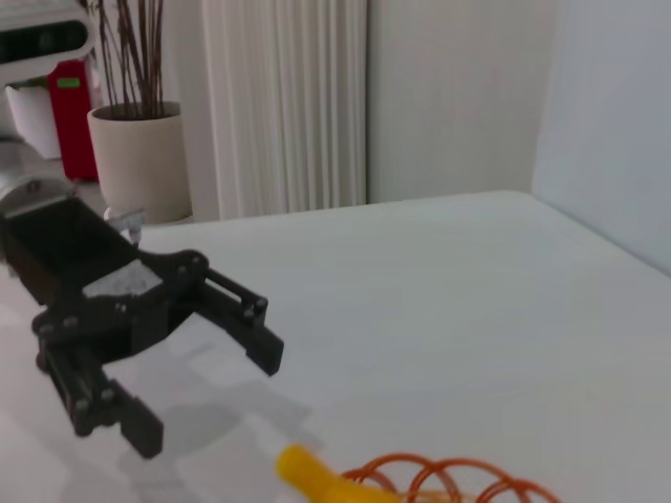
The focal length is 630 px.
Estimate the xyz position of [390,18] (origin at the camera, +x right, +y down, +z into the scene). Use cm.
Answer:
(11.7, -55.9, 152.2)

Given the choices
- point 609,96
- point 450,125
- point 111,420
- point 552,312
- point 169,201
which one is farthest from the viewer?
point 169,201

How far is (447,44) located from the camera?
1.237 meters

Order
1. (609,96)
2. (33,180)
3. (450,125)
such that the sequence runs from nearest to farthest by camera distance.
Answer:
(33,180) < (609,96) < (450,125)

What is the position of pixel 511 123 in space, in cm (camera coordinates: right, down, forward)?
(27.5, -21.0, 103.5)

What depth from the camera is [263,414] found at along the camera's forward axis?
37.7 centimetres

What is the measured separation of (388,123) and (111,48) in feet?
4.489

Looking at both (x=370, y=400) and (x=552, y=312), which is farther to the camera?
(x=552, y=312)

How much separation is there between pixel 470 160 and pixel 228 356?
0.864 metres

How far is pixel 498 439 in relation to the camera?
35.5cm

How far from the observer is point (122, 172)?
222.9cm

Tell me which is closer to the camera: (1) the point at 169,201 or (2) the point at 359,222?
(2) the point at 359,222

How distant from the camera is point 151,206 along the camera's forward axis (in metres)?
2.264

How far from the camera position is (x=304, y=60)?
5.464 ft

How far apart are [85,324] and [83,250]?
0.198ft

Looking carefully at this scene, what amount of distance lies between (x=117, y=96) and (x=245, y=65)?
1.053 m

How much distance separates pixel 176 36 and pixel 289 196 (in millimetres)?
519

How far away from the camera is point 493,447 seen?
0.348 metres

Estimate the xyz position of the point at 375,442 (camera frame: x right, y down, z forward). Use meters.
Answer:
(0.019, 0.106, 0.354)

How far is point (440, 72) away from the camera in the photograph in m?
1.280

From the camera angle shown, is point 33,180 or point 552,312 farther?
point 552,312

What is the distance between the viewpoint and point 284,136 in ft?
5.722

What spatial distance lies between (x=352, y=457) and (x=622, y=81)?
0.415 meters
